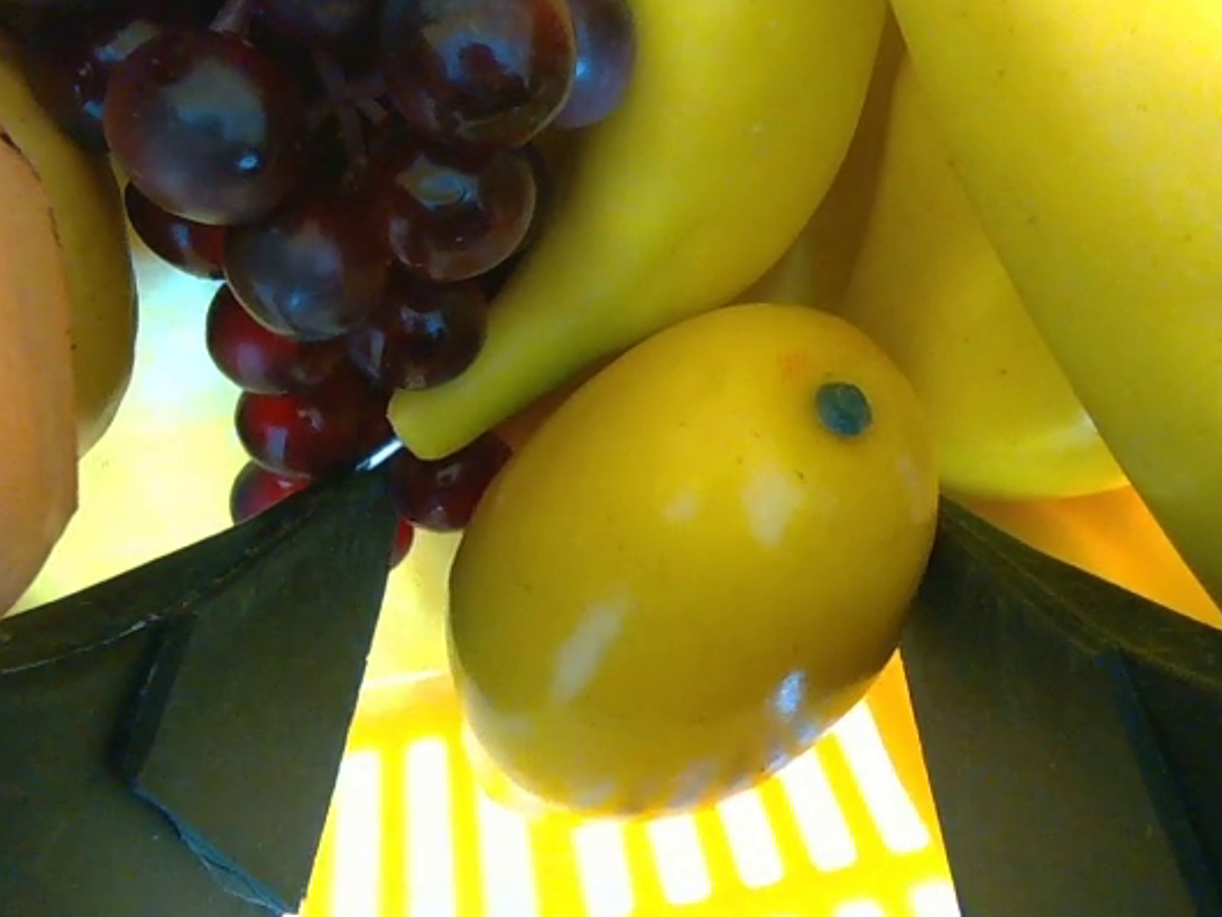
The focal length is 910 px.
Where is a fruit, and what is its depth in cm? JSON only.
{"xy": [686, 570], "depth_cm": 10.3}
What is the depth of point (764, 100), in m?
0.102
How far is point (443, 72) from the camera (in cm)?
8.0
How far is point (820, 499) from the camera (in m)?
0.104
